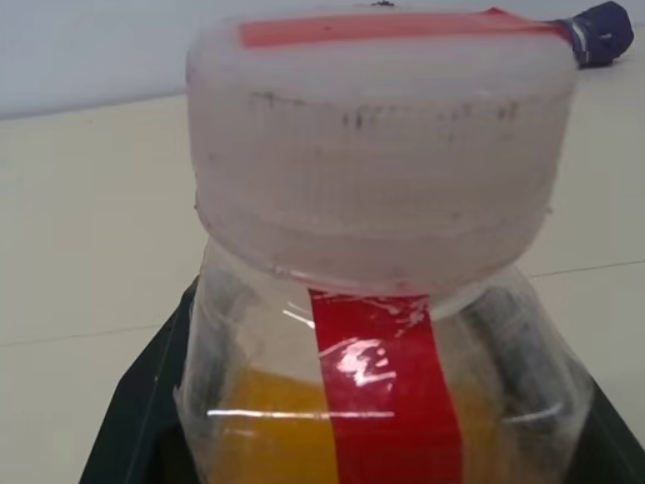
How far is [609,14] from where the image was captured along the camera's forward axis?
1.534ft

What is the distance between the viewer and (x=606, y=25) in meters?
0.464

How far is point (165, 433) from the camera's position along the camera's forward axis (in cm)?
6.1

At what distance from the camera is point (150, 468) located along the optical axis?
58 millimetres

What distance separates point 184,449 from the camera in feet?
0.206

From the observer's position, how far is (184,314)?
0.265 feet

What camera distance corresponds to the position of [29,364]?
0.782 feet

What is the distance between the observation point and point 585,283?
0.238 m
